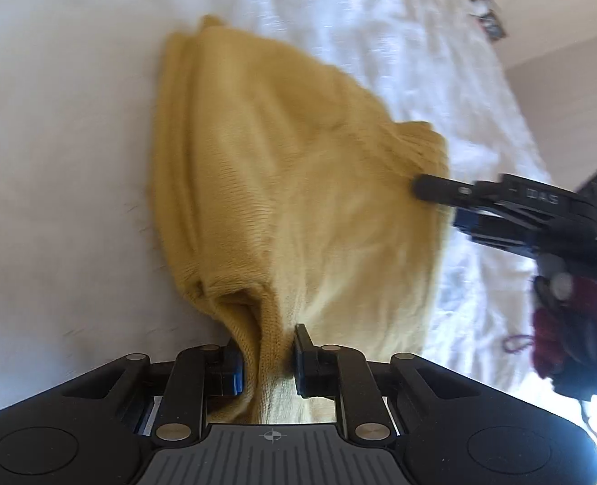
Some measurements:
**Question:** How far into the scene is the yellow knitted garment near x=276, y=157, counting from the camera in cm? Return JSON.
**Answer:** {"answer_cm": 15.1}

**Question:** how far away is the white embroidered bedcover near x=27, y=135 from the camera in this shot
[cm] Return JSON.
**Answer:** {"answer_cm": 11.0}

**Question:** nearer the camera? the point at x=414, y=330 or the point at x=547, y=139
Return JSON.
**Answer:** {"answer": "point at x=414, y=330"}

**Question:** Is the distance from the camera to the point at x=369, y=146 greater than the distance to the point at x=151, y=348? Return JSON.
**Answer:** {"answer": true}

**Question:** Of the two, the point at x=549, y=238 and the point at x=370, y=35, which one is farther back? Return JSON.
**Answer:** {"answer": "point at x=370, y=35"}

